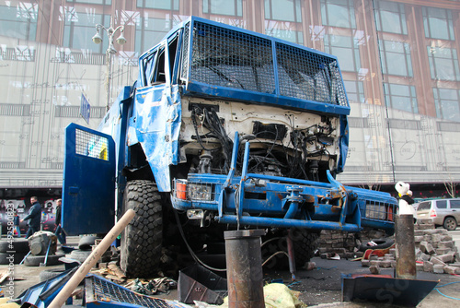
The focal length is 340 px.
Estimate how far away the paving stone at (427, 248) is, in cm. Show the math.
Edge pixels: (419, 244), (435, 251)
True size: about 30.9 cm
Apparent size = sqrt((435 - 419)^2 + (251 - 244)^2) = 17 px
Depth = focal length * true size / apparent size = 340 * 30.9 / 17 = 618.0 cm
